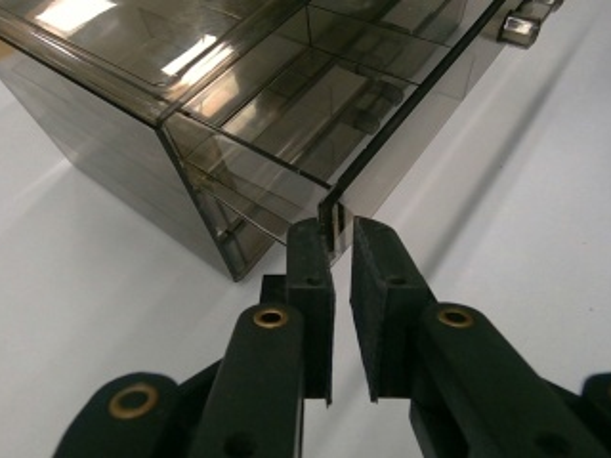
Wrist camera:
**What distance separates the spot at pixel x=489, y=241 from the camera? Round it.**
I'd estimate 20 centimeters.

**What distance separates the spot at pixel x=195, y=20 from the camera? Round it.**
I'd estimate 13 centimeters.

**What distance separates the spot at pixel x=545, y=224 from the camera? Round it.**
I'd estimate 21 centimeters.

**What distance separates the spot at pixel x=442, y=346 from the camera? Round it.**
I'd estimate 6 centimeters.

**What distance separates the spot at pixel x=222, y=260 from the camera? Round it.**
I'd estimate 18 centimeters.

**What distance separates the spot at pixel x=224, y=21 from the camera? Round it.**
I'd estimate 13 centimeters.

